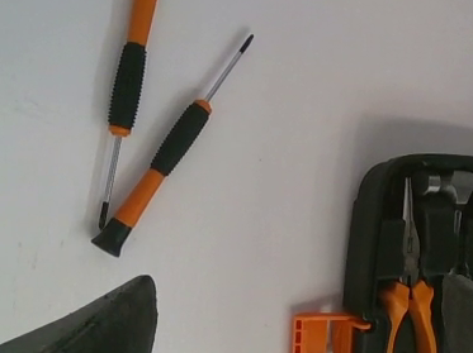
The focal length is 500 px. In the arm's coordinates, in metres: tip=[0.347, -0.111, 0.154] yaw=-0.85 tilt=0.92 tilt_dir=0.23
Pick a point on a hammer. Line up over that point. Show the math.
Hammer: at (460, 190)
Spot straight below the gripper: (164, 240)
Gap right in the picture: about 0.207 m
Gap up in the picture: about 0.024 m
Picture right, in the arm's axes = (cos(yaw), sin(yaw)) = (cos(-0.85), sin(-0.85)) = (0.660, -0.751)
Picture up, in the arm's axes = (-sin(yaw), cos(yaw)) = (0.751, 0.660)
Move = gap right * picture right + gap up * picture up = 0.207 * (0.660, -0.751) + 0.024 * (0.751, 0.660) = (0.155, -0.140) m
Goal = tip + move = (0.347, -0.111) + (0.155, -0.140) = (0.502, -0.251) m
Distance to move = sqrt(0.155^2 + (-0.140)^2) = 0.209 m
Lined up before the move (within 0.02 m)? 0.209 >= 0.02, so no
